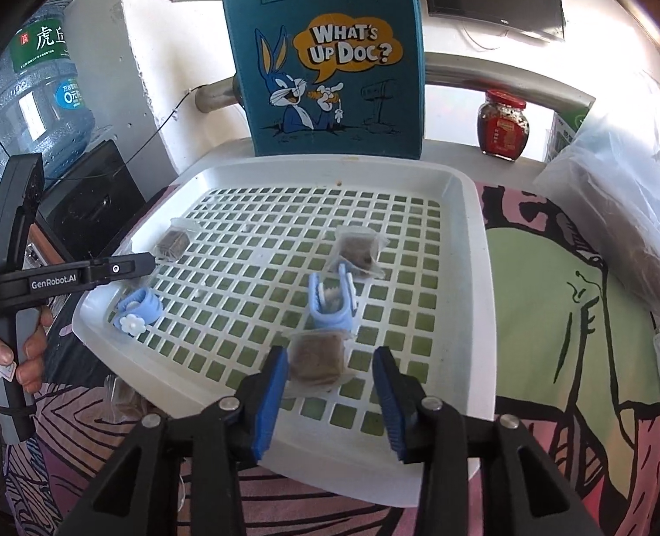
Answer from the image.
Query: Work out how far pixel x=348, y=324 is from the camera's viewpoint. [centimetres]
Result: 13.3 centimetres.
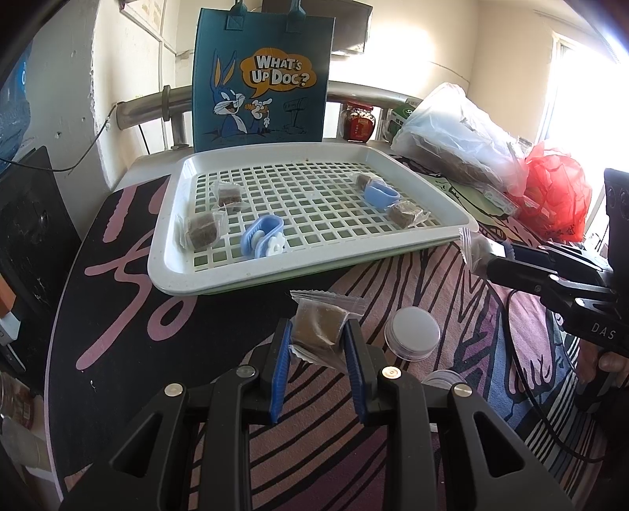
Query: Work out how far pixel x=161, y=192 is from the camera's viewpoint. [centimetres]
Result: 26.5 centimetres.
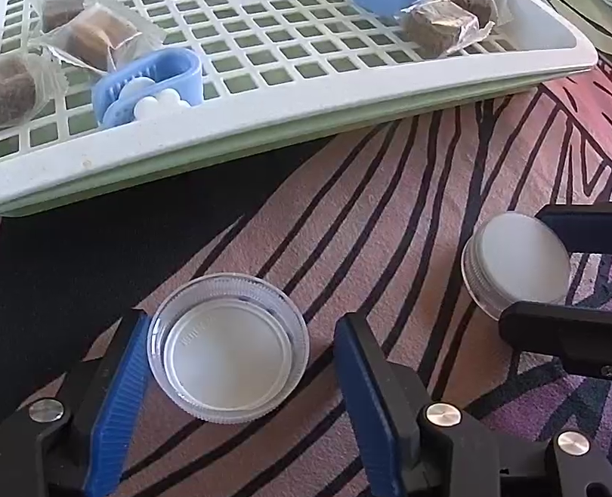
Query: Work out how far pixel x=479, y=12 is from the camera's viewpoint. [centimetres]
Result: 22.1 centimetres.
